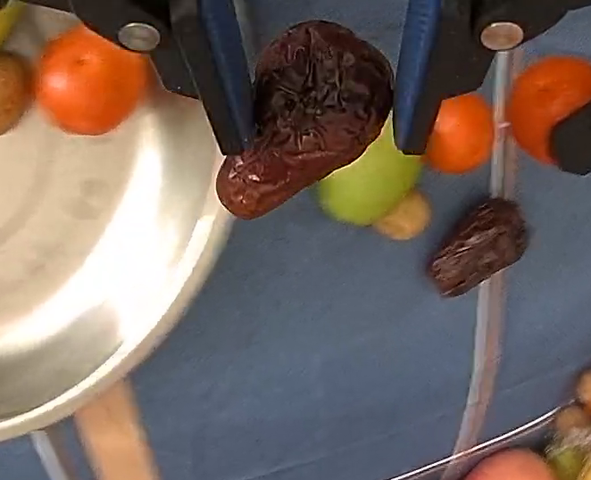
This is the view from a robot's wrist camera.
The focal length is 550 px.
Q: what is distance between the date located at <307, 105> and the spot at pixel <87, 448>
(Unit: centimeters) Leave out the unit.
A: 19.0
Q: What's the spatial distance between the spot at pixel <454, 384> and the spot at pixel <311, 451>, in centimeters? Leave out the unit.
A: 9.4
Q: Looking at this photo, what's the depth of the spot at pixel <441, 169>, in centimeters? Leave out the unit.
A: 22.5
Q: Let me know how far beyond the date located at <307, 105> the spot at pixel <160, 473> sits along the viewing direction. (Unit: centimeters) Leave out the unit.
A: 13.0
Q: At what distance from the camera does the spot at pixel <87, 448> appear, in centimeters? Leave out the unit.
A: 22.5
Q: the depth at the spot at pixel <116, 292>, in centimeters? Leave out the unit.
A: 19.7
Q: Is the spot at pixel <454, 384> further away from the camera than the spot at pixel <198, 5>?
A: yes
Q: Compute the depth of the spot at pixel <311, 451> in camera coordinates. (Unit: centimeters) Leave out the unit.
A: 28.3
